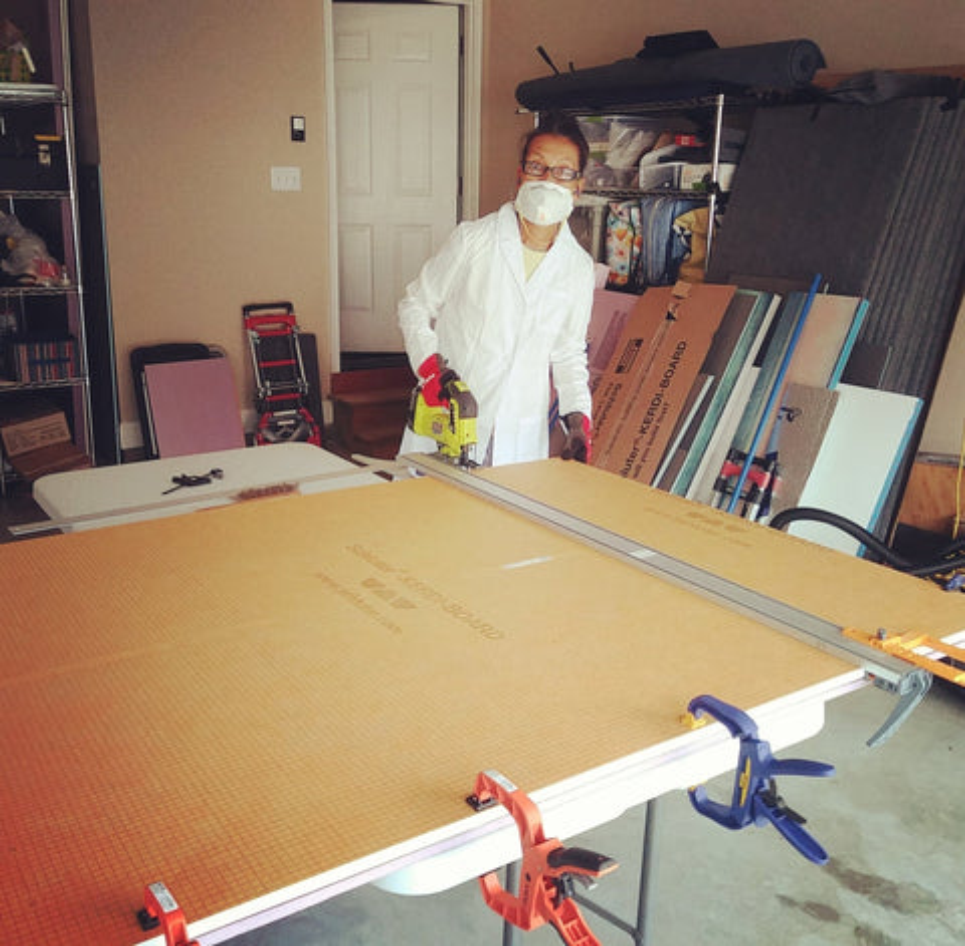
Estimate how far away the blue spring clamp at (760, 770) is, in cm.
101.8
